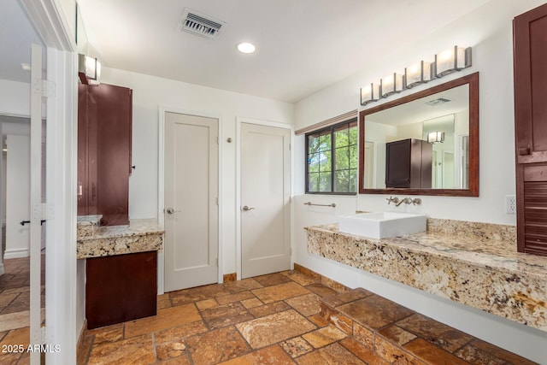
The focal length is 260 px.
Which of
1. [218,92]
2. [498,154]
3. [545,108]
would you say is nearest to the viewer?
[545,108]

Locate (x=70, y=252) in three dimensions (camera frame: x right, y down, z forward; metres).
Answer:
(-1.26, 0.43, 1.61)

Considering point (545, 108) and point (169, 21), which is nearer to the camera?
point (545, 108)

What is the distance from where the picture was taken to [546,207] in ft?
4.32

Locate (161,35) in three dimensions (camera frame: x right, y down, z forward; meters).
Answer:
(-0.92, -1.20, 2.12)

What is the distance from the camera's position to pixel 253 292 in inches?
117

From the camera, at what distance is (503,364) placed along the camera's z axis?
1477 mm

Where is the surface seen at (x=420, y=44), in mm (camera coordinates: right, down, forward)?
(1217, -1149, 2156)

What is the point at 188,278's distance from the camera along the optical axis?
10.2 feet

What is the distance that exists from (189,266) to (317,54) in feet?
8.89

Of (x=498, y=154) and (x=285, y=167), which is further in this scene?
(x=285, y=167)

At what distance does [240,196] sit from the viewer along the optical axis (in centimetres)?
345

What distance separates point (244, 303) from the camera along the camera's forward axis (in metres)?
2.72

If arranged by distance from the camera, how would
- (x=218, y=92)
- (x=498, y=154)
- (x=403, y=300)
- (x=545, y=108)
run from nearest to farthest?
(x=545, y=108)
(x=498, y=154)
(x=403, y=300)
(x=218, y=92)

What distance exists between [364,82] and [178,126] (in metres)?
2.14

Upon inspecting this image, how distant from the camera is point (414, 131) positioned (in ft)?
7.29

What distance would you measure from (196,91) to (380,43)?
211 centimetres

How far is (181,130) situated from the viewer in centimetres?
310

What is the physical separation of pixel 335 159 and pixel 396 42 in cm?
142

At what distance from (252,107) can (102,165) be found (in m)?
1.94

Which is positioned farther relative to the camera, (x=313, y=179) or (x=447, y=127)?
(x=313, y=179)

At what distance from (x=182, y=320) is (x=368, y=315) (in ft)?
5.32

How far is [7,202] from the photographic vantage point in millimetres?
2582
